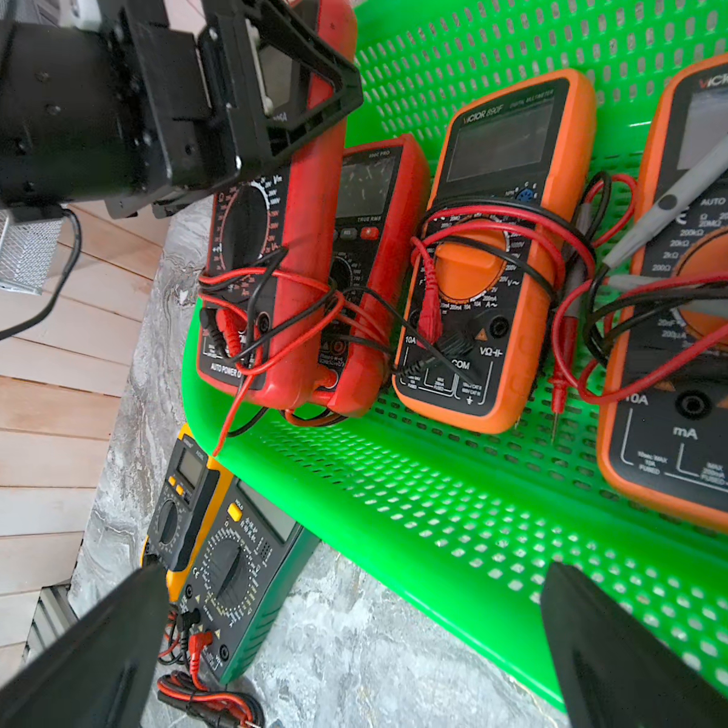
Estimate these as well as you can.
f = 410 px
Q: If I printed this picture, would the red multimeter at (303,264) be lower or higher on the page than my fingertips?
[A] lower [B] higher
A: [B] higher
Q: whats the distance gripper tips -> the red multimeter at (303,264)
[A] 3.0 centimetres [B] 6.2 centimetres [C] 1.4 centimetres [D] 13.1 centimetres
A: [D] 13.1 centimetres
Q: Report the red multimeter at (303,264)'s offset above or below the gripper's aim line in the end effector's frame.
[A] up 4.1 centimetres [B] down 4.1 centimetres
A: [A] up 4.1 centimetres
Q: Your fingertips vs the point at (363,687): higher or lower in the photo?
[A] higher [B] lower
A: [A] higher
